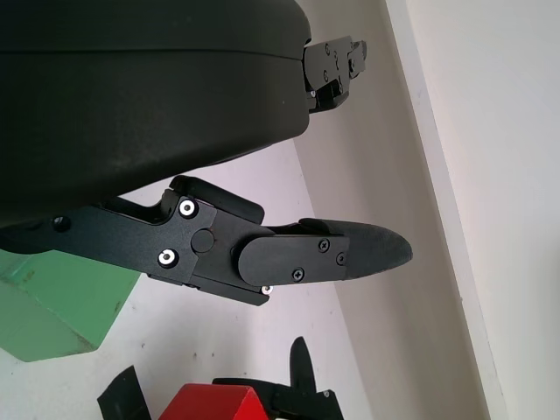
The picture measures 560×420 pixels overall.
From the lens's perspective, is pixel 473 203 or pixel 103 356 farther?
pixel 473 203

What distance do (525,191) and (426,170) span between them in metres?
0.15

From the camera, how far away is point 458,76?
53.3 cm

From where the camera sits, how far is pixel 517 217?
564 mm

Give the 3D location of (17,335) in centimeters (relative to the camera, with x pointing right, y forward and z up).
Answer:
(-10.4, 13.6, -5.1)

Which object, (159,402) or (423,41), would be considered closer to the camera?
(159,402)

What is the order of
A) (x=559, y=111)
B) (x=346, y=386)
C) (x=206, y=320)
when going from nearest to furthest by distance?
(x=206, y=320) < (x=559, y=111) < (x=346, y=386)

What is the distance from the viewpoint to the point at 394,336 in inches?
27.22

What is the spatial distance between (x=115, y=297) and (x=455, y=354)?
711 millimetres

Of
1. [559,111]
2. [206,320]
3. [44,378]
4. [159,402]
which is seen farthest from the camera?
[559,111]

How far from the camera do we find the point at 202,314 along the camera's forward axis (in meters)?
0.29

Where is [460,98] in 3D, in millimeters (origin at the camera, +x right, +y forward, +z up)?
(288, 541, 172)

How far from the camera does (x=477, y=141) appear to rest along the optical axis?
21.66 inches

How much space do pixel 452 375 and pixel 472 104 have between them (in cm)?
52.2

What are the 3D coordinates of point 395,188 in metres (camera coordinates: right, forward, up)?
(0.208, 0.611, 0.032)

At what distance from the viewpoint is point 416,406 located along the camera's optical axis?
72.2 centimetres

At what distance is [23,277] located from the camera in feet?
0.37

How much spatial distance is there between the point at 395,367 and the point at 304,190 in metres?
0.42

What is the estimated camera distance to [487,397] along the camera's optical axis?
670 millimetres

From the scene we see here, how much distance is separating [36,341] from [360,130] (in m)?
0.56

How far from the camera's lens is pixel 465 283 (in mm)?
618

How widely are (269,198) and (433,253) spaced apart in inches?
13.24

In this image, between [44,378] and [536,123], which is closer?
[44,378]
